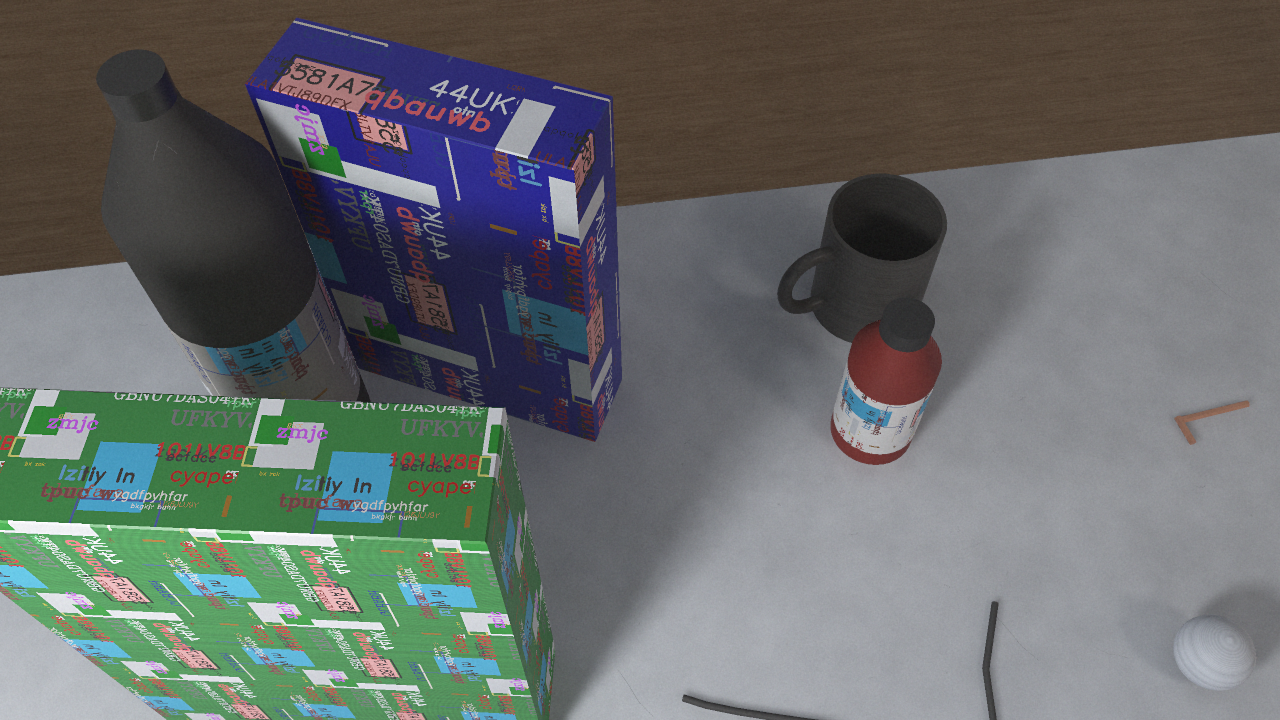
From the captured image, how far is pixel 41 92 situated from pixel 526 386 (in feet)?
5.973

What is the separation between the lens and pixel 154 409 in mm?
431

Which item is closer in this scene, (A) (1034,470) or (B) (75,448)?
(B) (75,448)

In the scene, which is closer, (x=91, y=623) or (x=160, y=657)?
(x=91, y=623)

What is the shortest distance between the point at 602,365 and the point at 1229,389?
0.436 metres

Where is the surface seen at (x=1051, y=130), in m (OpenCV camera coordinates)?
(0.752, -0.420, 2.040)

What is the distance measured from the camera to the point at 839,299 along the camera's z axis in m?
0.763

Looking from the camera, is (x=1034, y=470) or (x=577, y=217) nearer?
(x=577, y=217)

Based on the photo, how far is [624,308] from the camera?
0.810 meters

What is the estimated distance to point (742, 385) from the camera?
30.44 inches

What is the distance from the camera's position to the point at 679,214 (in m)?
0.858

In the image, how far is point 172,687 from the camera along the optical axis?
574mm

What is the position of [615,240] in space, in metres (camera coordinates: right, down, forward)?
(-0.014, -0.069, 0.643)

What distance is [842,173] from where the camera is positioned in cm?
198.5

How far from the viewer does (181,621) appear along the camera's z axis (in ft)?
1.597

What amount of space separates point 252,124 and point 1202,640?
73.11 inches

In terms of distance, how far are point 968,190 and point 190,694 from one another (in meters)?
0.646
